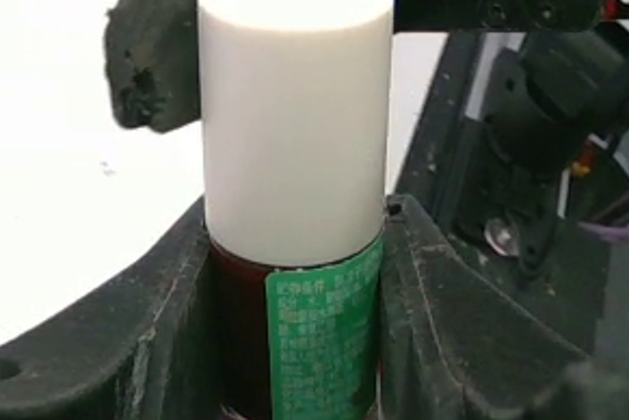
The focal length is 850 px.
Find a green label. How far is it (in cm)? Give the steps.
Pixel: (323, 308)
Edge pixels: (269, 342), (375, 342)
Span in the image = 375 − 269 = 106 px
Real span ≈ 1.4 cm
Distance from the camera = focal length × real span / span in the image = 850 × 1.4 / 106 = 11.2 cm
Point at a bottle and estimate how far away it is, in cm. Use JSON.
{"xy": [292, 37], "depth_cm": 9.0}
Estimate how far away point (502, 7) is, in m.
0.158
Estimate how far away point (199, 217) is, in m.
0.128
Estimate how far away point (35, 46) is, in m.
0.528
